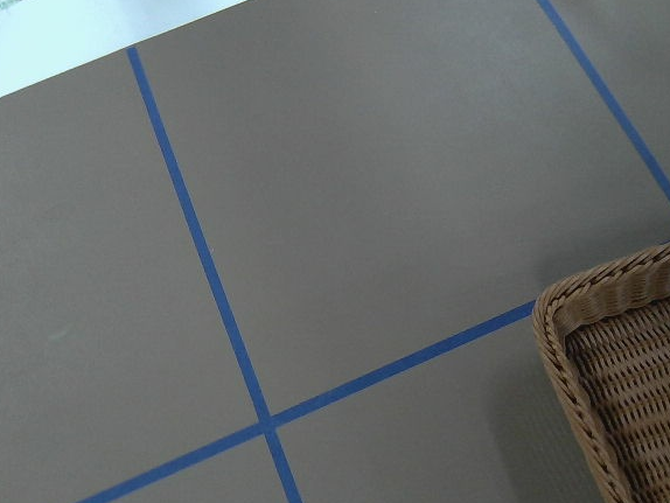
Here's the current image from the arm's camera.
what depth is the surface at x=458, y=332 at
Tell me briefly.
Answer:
Maybe 46 cm.
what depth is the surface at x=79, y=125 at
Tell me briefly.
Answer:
Maybe 54 cm.
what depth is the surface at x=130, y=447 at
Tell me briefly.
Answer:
Maybe 45 cm.
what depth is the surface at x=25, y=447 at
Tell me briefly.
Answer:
Maybe 45 cm.
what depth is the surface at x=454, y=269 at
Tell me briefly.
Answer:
Maybe 47 cm.
